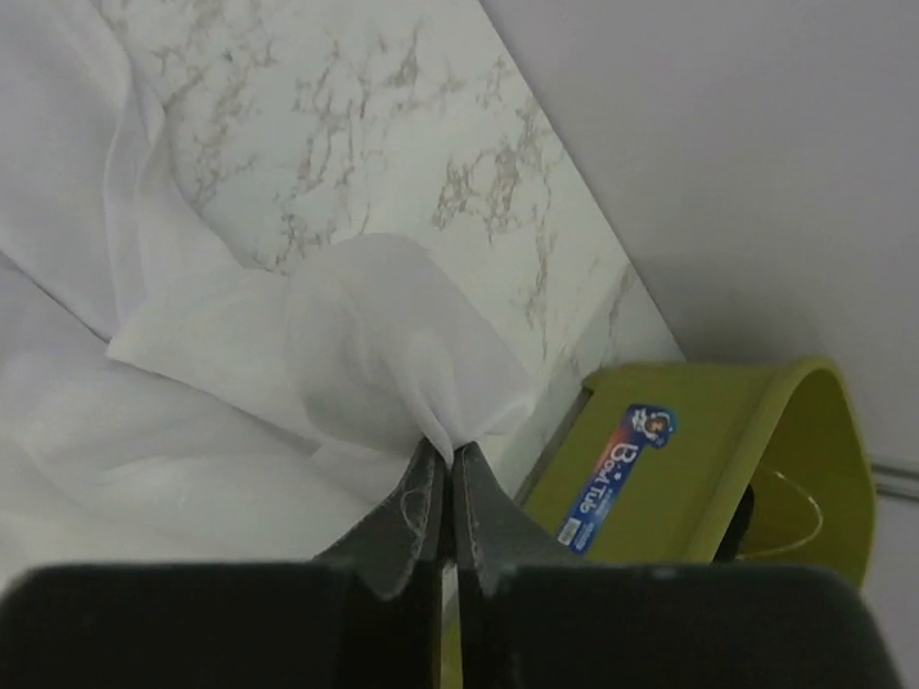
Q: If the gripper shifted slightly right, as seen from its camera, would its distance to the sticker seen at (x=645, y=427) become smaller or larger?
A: Smaller
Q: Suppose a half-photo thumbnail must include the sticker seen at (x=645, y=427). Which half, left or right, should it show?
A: Right
